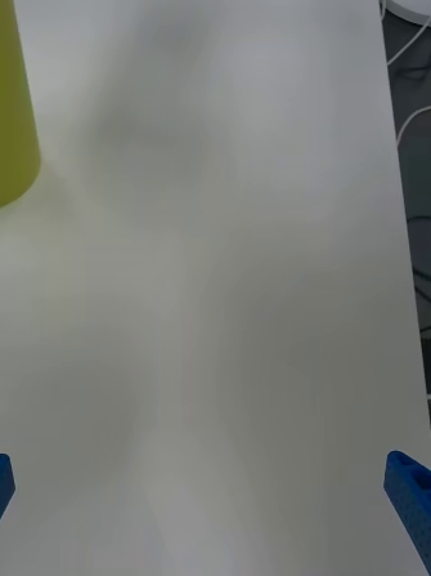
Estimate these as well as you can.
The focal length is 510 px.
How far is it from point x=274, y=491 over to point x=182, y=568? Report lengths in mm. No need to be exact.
97 mm
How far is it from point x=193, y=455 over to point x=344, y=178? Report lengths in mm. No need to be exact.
393 mm
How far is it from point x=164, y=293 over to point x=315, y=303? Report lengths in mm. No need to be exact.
158 mm
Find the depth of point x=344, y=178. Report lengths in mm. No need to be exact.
639 mm
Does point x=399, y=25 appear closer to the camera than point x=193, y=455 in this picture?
No
